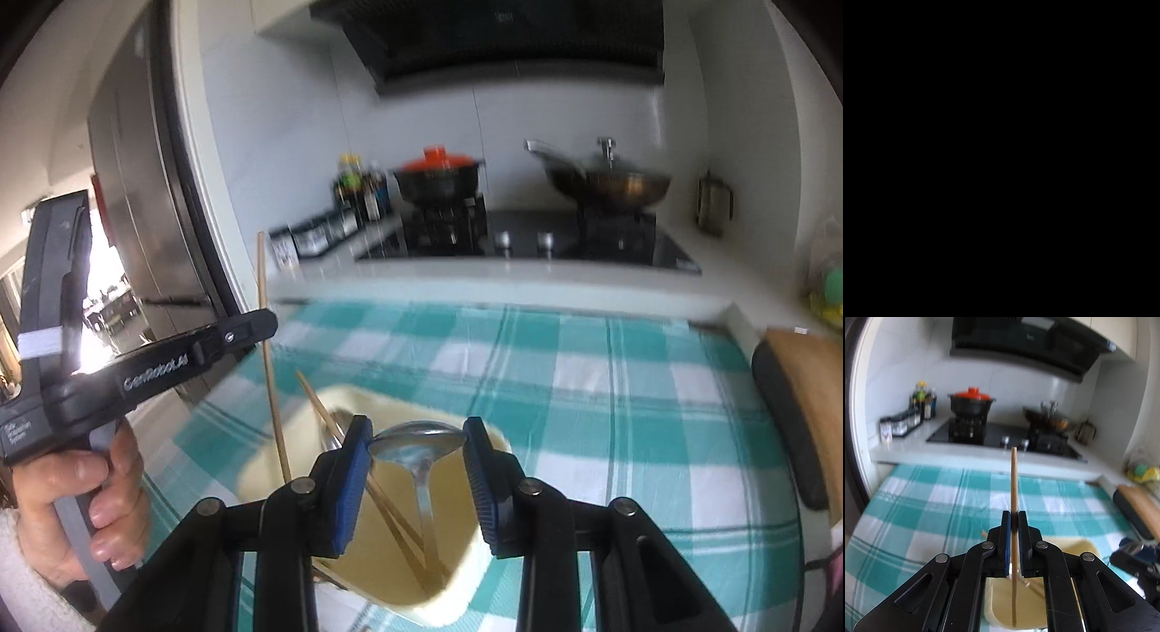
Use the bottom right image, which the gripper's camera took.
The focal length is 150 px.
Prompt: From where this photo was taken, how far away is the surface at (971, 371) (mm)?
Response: 791

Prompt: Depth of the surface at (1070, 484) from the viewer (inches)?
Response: 22.0

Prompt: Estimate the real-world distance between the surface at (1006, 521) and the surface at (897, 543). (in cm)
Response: 29.6

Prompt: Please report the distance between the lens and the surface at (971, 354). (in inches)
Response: 26.0

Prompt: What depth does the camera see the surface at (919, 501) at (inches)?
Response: 14.2

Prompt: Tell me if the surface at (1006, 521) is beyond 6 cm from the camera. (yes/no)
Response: Yes.

